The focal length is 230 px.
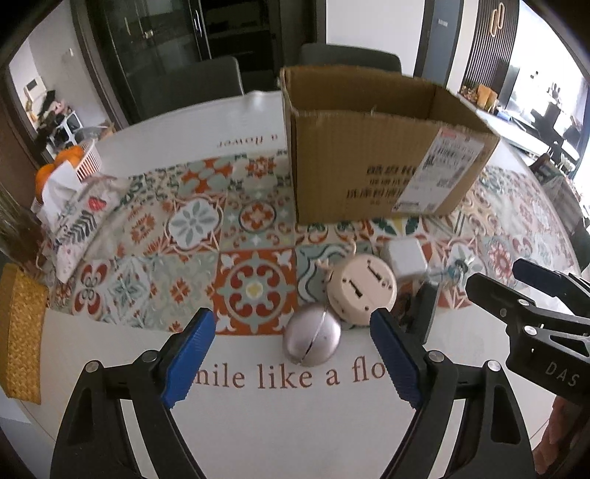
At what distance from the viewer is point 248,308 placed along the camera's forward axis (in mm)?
233

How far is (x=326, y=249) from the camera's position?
26.3 centimetres

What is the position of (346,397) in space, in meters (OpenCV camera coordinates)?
(0.052, 0.143, 0.183)

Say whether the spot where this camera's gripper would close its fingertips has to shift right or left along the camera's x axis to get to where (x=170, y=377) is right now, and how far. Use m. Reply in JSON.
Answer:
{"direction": "left", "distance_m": 0.043}

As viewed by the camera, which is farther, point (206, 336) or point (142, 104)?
point (142, 104)

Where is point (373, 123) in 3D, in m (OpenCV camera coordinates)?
(0.064, -0.101, 0.151)

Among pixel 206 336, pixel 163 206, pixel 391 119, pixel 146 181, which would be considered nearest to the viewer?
pixel 206 336

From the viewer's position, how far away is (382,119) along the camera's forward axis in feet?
0.484

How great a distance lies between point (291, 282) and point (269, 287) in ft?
0.079

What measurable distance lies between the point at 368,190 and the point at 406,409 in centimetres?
23.7

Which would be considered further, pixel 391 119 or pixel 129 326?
pixel 129 326

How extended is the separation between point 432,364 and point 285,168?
1.067 ft

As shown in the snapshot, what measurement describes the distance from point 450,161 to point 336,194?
0.134 m

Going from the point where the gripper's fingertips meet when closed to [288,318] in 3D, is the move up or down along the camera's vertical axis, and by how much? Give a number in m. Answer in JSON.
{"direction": "down", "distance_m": 0.035}

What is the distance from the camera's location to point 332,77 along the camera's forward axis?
22.7 centimetres

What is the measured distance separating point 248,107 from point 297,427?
602mm

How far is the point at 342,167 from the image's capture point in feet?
0.637

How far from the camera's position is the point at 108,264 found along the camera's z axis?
267 mm

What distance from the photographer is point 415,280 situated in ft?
0.779

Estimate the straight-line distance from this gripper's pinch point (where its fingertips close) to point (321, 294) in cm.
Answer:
11.2

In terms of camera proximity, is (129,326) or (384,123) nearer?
(384,123)

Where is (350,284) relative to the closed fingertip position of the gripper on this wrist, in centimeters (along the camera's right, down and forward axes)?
(5.3, -0.3, 7.3)

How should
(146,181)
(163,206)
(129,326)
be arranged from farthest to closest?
(146,181) > (163,206) > (129,326)

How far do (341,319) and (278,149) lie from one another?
0.291m

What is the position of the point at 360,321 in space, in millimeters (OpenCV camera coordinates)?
(62, 65, 195)

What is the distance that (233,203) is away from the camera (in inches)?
12.01

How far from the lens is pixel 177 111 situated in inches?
19.78
